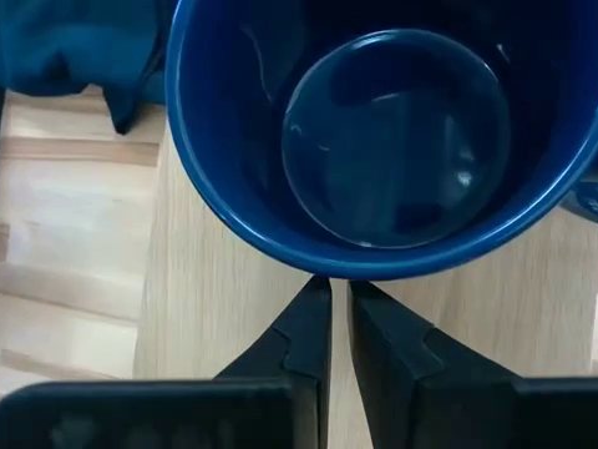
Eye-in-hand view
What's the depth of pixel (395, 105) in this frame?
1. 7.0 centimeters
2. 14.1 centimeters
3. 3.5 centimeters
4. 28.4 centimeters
2
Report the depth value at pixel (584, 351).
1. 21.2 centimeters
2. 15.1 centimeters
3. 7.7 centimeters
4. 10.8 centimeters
2
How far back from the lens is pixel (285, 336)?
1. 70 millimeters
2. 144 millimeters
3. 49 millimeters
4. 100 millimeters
1
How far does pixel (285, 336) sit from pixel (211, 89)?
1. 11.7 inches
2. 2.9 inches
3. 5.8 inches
2
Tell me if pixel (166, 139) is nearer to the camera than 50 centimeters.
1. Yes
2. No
1
